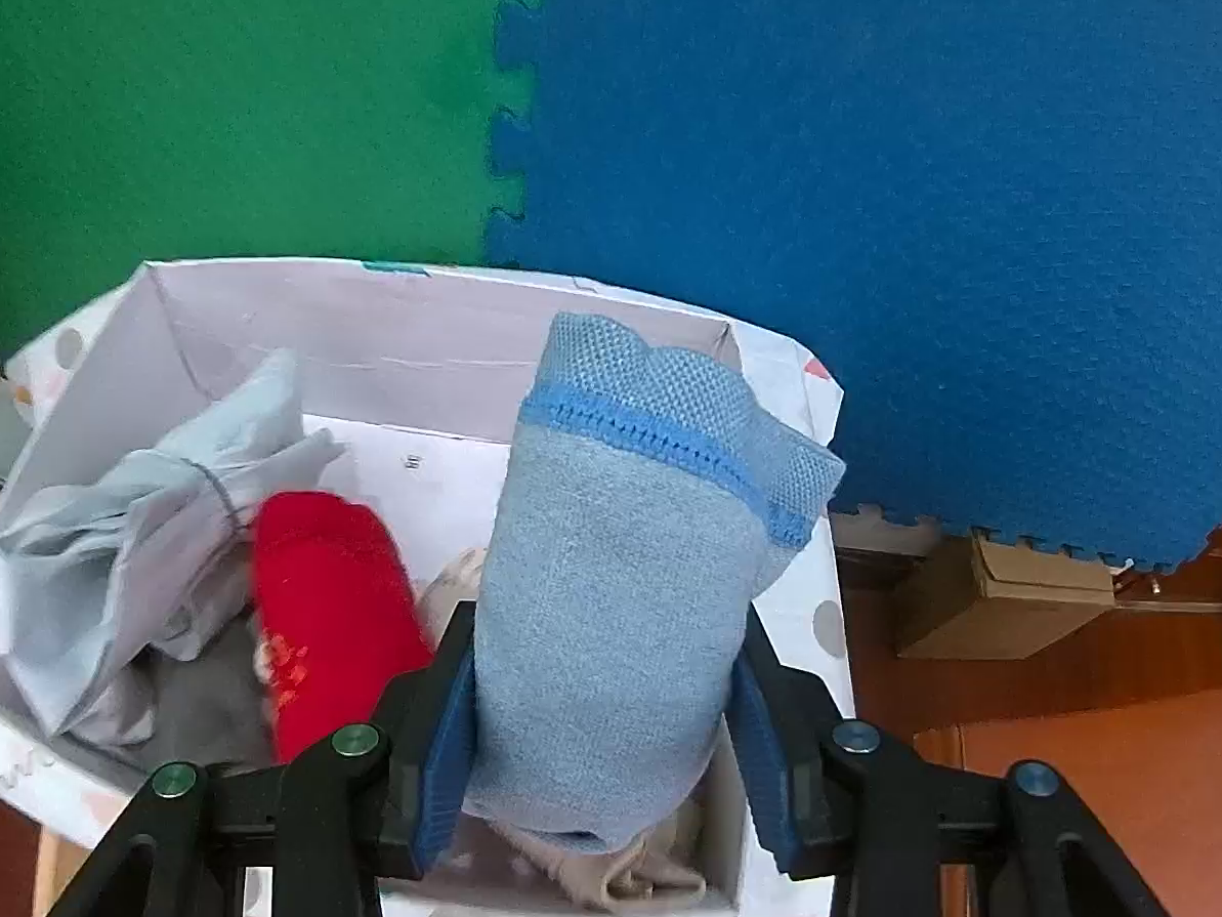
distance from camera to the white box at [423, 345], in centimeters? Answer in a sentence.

The depth of the white box at [423, 345] is 28.1cm.

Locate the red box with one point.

I don't see any red box in this image.

